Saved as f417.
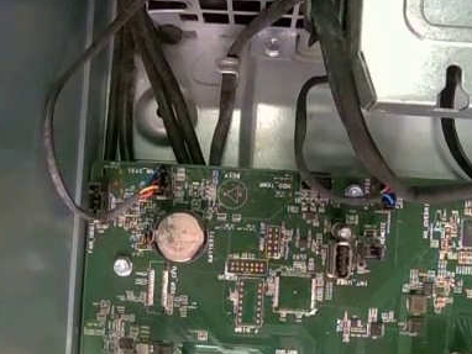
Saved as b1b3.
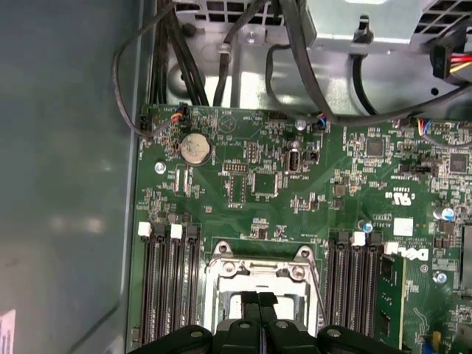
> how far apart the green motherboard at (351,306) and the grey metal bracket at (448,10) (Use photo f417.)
Close to 5 in.
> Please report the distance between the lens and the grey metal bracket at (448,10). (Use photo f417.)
The depth is 5 in.
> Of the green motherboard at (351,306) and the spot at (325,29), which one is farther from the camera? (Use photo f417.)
That would be the green motherboard at (351,306).
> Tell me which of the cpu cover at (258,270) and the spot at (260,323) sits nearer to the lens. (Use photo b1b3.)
The spot at (260,323) is nearer the lens.
